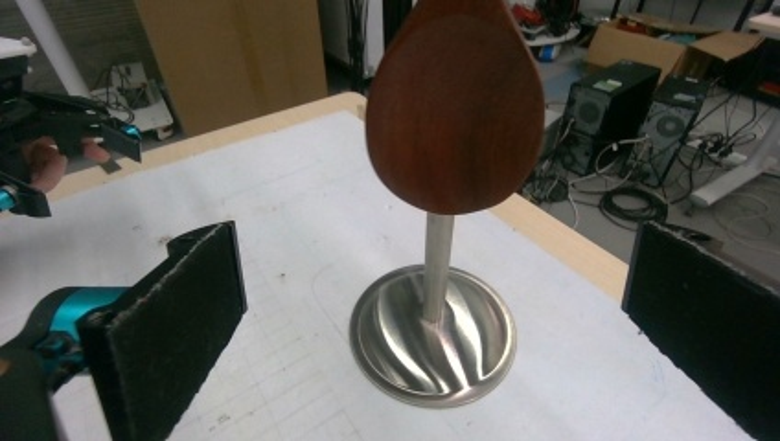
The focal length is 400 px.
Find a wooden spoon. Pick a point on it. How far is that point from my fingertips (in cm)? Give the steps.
Where the fingertips would meet: pixel (421, 243), depth ≈ 11.2 cm
Wooden spoon: pixel (457, 100), depth ≈ 15.8 cm
Forward = object depth − fingertip depth = 15.8 − 11.2 = 4.6 cm
Right of the fingertips ≈ 1.8 cm
Down from the fingertips ≈ -5.4 cm
Straight-line distance = √(forward² + right² + down²) = √(4.6² + 1.8² + (-5.4)²) = 7.3 cm
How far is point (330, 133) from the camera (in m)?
0.647
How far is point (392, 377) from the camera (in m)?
0.321
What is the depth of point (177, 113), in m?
1.839
